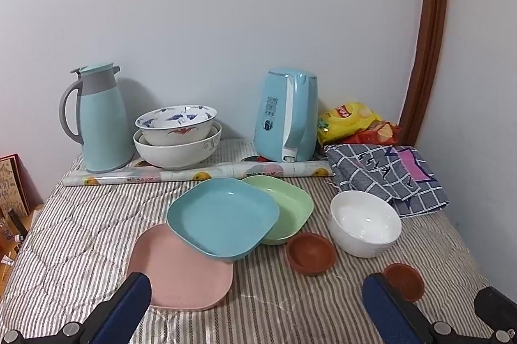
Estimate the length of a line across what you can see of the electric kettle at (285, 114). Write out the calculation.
True size ≈ 13.1 cm
Opposite edges: (258, 111), (317, 119)
Size in pixels = √((317 - 258)² + (119 - 111)²) = 60 px
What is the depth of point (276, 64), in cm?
55.8
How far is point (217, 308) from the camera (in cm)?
29.6
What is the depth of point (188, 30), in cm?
46.9
